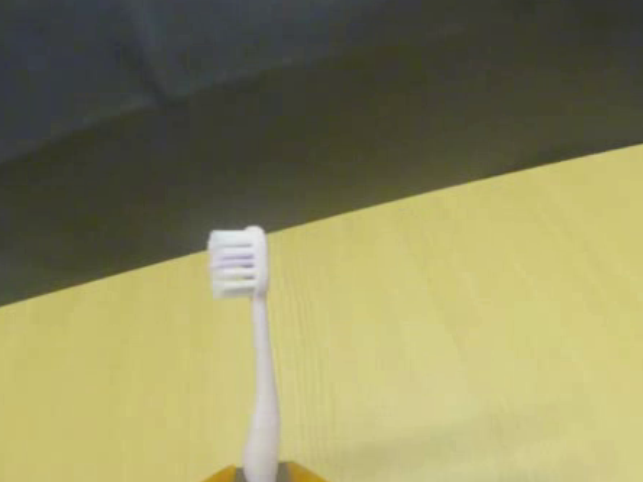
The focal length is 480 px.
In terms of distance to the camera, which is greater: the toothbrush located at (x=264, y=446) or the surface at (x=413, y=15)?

the surface at (x=413, y=15)

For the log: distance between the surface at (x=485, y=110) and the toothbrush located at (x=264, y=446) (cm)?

47.2 cm

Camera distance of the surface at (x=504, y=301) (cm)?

38.6 cm

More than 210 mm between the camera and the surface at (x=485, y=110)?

yes

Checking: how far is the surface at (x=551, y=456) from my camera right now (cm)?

26.3 cm

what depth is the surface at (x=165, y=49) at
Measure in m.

0.388 m

